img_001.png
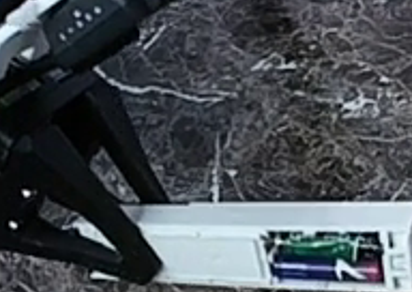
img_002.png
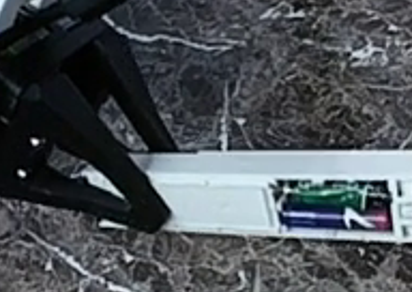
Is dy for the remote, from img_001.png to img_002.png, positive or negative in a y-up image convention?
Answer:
positive
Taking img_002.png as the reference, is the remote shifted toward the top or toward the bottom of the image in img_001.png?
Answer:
toward the bottom
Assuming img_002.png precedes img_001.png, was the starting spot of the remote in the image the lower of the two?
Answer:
no
